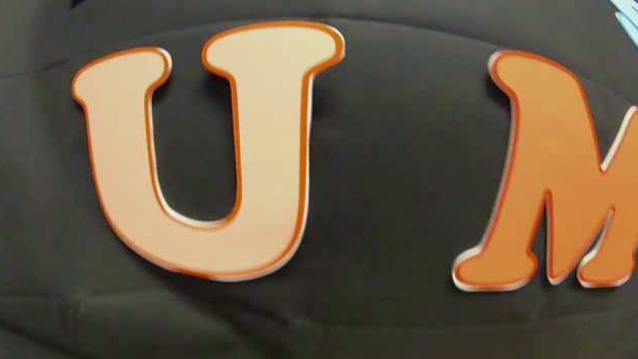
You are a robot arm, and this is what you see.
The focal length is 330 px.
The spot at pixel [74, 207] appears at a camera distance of 328 mm.
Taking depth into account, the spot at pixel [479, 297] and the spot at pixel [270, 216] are 293 mm apart.
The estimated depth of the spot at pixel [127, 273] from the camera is 349 mm.
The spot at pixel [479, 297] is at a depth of 364 mm.
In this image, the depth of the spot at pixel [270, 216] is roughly 333 mm.
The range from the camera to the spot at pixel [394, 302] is 364 mm.
